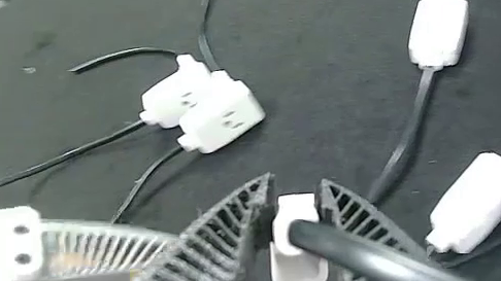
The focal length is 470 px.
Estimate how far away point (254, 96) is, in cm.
35.6
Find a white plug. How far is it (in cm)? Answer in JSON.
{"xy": [438, 28], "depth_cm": 31.6}
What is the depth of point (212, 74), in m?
0.378
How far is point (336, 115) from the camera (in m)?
0.322
